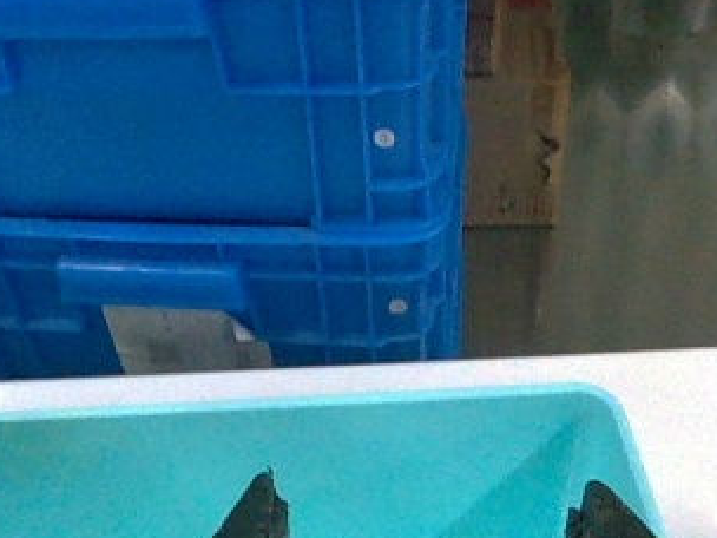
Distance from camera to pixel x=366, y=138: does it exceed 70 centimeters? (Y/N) N
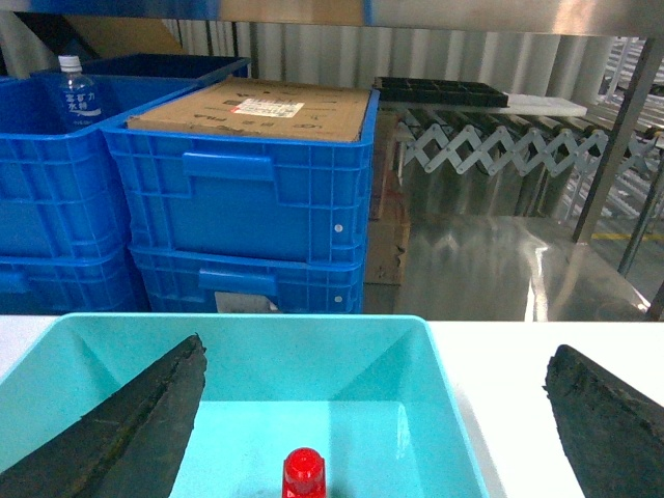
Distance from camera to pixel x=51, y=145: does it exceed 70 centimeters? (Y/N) N
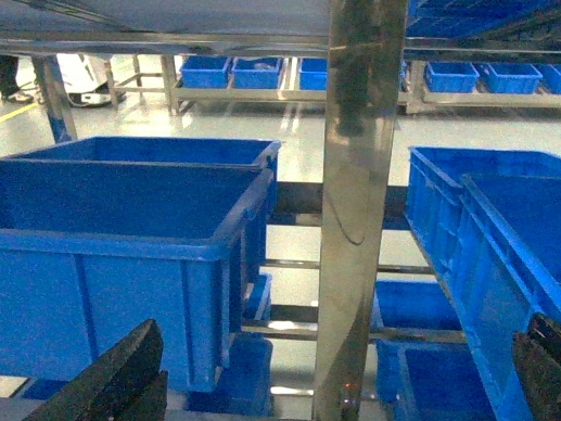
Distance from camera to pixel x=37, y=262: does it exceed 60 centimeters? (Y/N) N
